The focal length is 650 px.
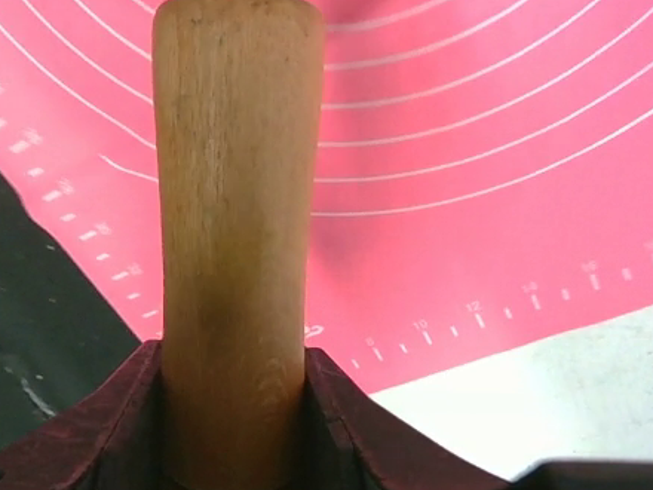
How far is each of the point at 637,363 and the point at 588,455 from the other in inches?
1.99

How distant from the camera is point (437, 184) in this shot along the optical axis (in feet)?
0.68

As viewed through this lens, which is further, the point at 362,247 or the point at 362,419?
the point at 362,247

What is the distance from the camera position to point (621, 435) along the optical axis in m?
0.26

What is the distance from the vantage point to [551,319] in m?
0.23

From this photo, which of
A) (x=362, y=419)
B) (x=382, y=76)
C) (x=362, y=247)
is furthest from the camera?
(x=362, y=247)

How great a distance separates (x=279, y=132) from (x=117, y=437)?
0.160 ft

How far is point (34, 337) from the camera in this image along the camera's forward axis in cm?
24.7

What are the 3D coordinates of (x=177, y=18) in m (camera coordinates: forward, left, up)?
(0.090, 0.021, 0.032)

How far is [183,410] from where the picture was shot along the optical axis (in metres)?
0.11

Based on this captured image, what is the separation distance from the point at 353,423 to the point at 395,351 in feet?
0.50

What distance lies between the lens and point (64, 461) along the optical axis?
0.07 m

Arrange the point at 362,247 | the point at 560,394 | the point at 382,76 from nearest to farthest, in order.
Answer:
the point at 382,76 < the point at 362,247 < the point at 560,394

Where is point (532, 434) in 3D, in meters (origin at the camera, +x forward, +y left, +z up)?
(0.265, -0.081, -0.076)

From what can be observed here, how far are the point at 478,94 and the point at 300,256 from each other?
10.7 centimetres

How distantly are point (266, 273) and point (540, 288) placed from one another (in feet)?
0.49

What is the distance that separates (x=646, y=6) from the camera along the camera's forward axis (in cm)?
17.8

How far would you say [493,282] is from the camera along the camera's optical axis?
8.89 inches

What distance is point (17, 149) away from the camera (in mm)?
204

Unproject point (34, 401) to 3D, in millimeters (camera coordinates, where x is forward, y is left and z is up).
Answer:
(265, 127, -68)

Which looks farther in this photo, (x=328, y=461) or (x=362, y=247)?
(x=362, y=247)

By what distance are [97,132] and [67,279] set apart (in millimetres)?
63

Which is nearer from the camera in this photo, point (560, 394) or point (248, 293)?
point (248, 293)
